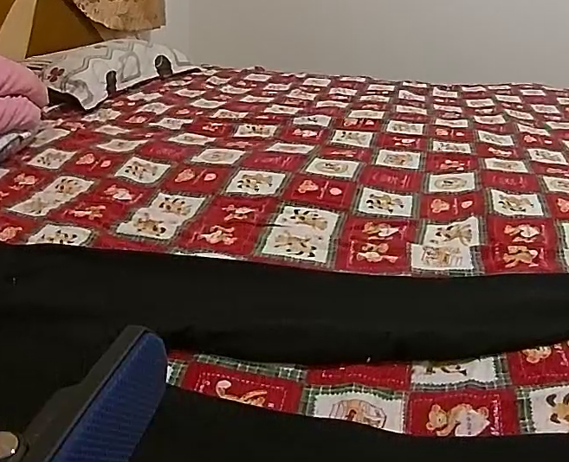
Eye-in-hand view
Estimate depth: the surface at (x=354, y=252). In centimeters, please.

About 63.3 centimeters.

Is the surface at (x=294, y=350) farther from the camera than the surface at (x=108, y=190)? Yes or no?

No.

I'd like to know the distance between the pants at (x=342, y=311) and the surface at (x=352, y=339). In centimeters, please. If it isn't there, say "none".

About 4.6 centimeters.

